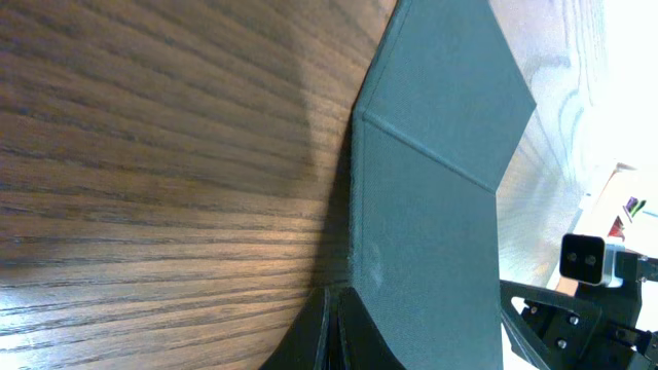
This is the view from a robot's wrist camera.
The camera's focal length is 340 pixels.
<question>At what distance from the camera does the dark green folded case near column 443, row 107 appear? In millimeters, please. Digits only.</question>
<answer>169</answer>
